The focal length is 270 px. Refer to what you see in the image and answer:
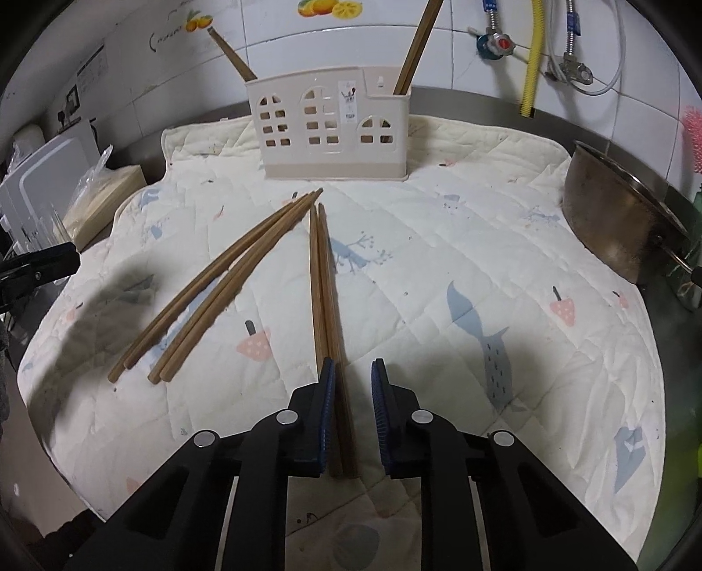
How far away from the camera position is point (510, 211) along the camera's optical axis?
0.25 meters

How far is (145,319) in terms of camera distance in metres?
0.18

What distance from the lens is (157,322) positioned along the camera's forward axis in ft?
0.55

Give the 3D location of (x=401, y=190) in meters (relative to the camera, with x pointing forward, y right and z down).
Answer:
(0.281, 0.057, -0.120)

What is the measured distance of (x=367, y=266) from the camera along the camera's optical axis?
0.20 m

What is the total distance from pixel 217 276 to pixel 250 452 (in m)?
0.17

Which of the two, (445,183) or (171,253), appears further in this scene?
(445,183)

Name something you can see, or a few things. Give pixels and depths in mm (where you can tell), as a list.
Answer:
- beige utensil holder (333, 127): 262 mm
- quilted cloth (438, 245): 210 mm
- steel pot (623, 211)

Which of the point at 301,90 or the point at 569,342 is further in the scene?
the point at 301,90

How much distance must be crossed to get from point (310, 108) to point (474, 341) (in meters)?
0.28

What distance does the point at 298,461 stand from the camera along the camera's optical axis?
0.06 meters

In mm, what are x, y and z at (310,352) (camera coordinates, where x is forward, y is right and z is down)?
(151, -23, 31)

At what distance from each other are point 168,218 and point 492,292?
0.38m

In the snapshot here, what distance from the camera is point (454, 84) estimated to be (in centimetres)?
29.4

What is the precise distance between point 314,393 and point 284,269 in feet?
0.41

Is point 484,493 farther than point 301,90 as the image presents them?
No

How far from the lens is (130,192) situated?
15.87 inches

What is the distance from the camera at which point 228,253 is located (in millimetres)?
213
